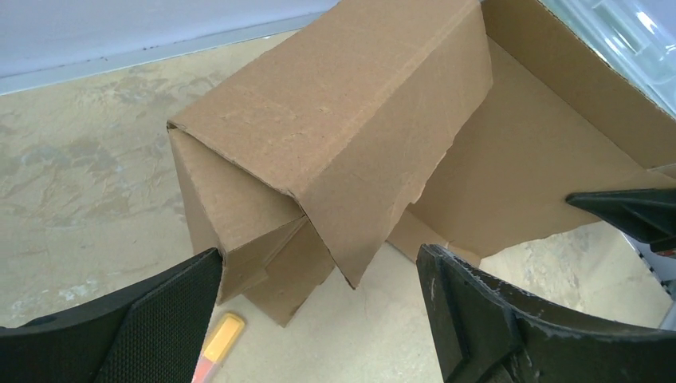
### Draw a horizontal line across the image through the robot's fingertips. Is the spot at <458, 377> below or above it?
below

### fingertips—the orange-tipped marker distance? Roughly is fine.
24 centimeters

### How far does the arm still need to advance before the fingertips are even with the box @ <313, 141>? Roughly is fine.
3 centimeters

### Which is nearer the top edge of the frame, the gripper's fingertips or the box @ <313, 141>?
the box @ <313, 141>

